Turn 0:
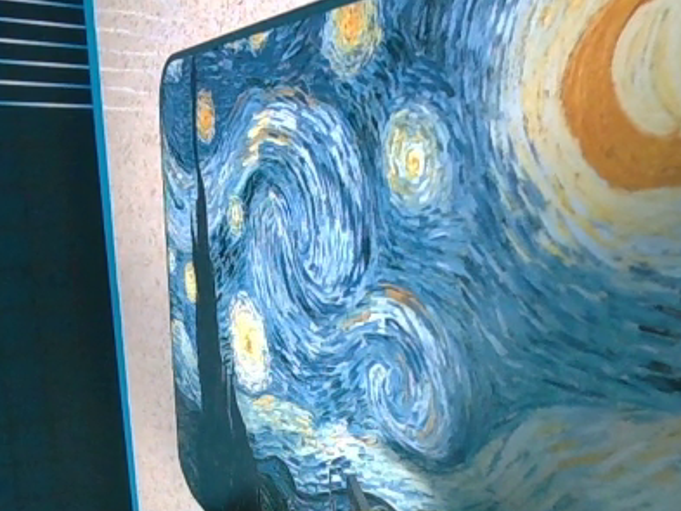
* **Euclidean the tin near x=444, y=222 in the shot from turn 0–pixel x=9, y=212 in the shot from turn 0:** 64.3 centimeters
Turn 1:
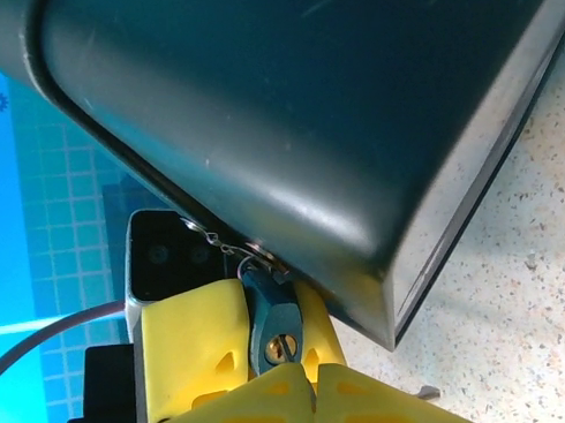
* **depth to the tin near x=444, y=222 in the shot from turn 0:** 8.9 centimeters
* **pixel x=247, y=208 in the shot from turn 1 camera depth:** 6.4 centimeters
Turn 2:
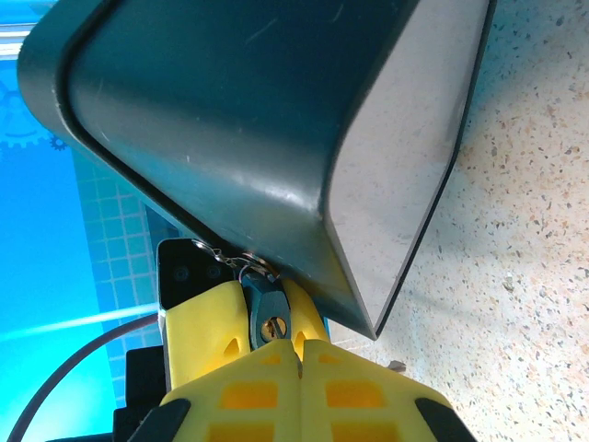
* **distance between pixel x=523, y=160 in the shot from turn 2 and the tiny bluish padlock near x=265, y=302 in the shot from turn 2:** 14.3 centimeters
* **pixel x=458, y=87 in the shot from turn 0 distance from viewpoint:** 8.5 centimeters
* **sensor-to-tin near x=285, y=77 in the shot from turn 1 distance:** 5.3 centimeters
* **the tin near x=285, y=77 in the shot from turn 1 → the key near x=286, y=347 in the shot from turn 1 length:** 7.8 centimeters
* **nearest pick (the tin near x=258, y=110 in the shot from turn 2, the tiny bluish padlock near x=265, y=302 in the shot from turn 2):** the tin
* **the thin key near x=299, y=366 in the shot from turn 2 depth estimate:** 7.5 centimeters
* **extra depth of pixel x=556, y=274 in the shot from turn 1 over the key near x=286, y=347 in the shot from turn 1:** 8.4 centimeters
